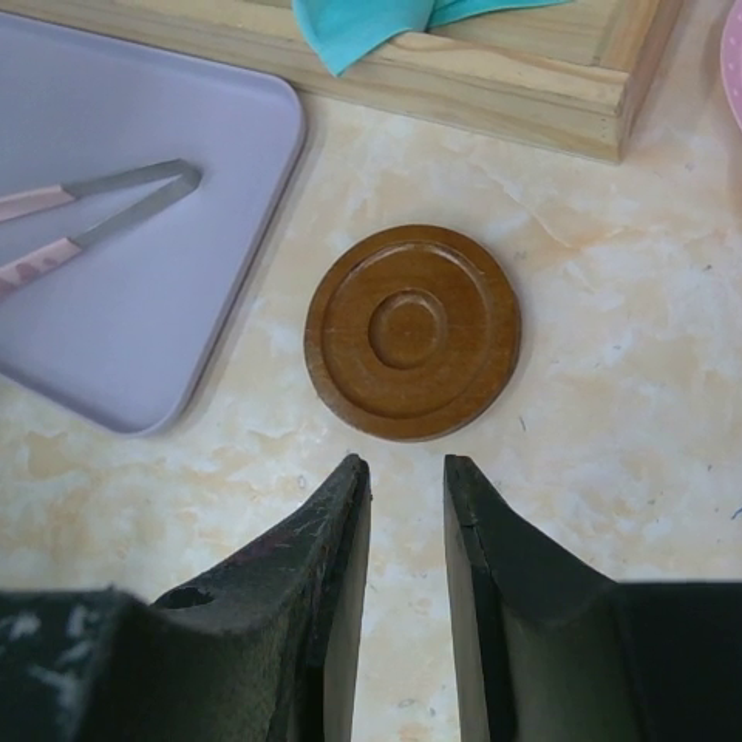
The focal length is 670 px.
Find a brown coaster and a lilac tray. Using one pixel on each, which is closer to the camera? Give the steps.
Brown coaster: at (415, 320), depth ≈ 33.4 cm
Lilac tray: at (56, 104), depth ≈ 43.9 cm
Depths: 33.4 < 43.9
Closer: brown coaster
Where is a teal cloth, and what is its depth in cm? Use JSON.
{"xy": [351, 39], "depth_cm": 31.3}
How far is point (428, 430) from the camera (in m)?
0.32
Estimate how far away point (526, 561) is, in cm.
8.7
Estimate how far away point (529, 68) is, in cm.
28.9
